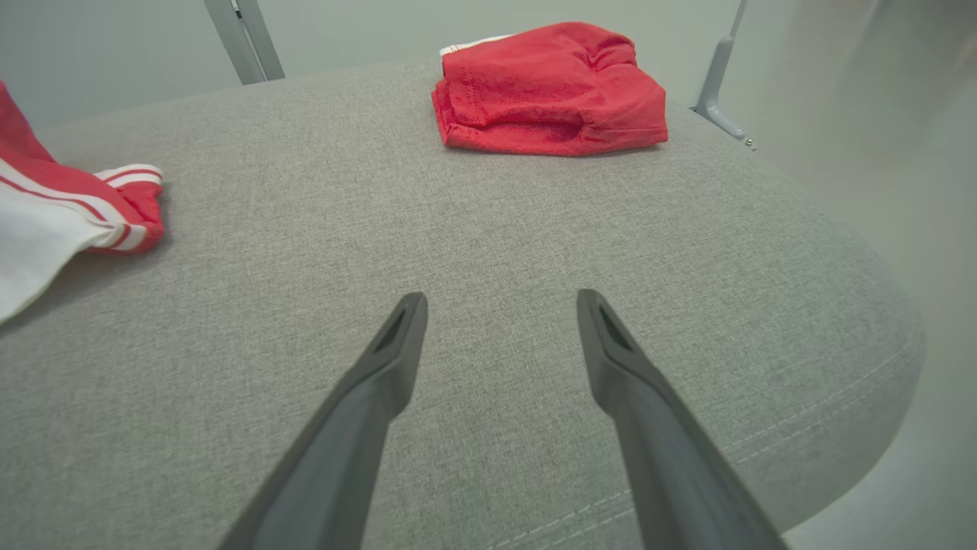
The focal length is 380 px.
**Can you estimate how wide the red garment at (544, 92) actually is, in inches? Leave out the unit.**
6.3

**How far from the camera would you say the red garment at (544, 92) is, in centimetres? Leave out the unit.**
26.1

